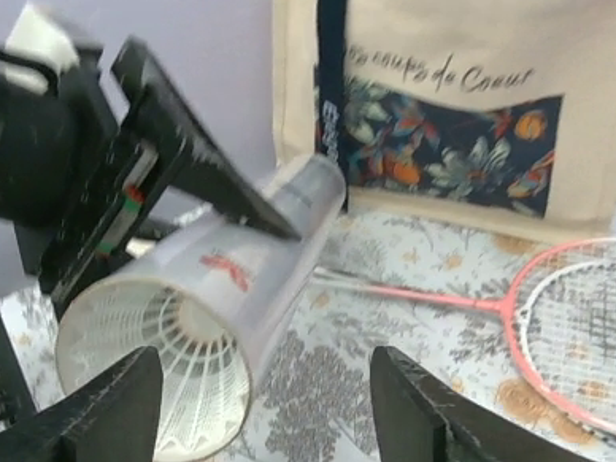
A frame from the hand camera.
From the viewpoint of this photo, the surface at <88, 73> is 27.1 centimeters away.
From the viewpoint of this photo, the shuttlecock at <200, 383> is 22.3 centimeters away.
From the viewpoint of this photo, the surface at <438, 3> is 46.7 centimeters away.
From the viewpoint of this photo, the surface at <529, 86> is 50.5 centimeters away.
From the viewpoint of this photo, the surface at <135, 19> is 60.0 centimeters away.
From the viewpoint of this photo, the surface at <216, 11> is 64.3 centimeters away.
